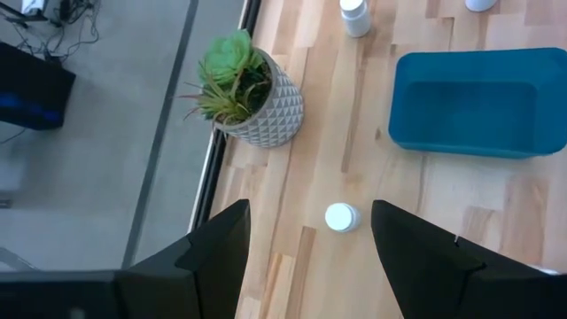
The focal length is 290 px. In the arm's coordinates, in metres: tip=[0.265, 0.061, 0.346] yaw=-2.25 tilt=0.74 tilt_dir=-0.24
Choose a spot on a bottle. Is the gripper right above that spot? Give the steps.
Bottle: pixel (355, 22)
Going straight down, the gripper lands at: (380, 241)
Error right in the image ≈ 0.001 m
Error up in the image ≈ 0.340 m
Image right, in the arm's axes = (cos(yaw), sin(yaw)) = (cos(-2.25), sin(-2.25)) = (-0.628, -0.778)
Image up, in the arm's axes = (-sin(yaw), cos(yaw)) = (0.778, -0.628)
Move = error right * image right + error up * image up = 0.001 * (-0.628, -0.778) + 0.340 * (0.778, -0.628) = (0.264, -0.214) m
Goal = tip + move = (0.265, 0.061) + (0.264, -0.214) = (0.529, -0.153) m
Distance to move = sqrt(0.264^2 + (-0.214)^2) = 0.340 m
Lined up (within 0.02 m)? 0.340 >= 0.02, so no
